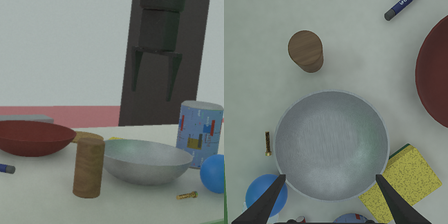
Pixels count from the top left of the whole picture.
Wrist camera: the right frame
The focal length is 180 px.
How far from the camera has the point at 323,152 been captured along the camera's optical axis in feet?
0.893

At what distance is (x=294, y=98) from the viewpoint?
0.868 feet

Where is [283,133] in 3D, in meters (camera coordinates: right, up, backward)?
(-0.071, -0.029, -0.241)

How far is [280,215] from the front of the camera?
28.5 centimetres

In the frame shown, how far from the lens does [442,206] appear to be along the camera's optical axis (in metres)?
0.297

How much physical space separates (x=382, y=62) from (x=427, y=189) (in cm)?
19.4

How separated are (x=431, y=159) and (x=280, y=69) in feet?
0.877

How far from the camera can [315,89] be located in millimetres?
265

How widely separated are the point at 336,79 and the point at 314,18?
9.0cm

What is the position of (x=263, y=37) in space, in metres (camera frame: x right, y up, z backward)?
(-0.104, 0.107, -0.252)

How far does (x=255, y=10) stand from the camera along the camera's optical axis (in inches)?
9.74

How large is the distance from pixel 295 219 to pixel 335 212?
65 millimetres

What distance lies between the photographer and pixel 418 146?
0.930 feet

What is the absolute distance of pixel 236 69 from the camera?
0.837 ft
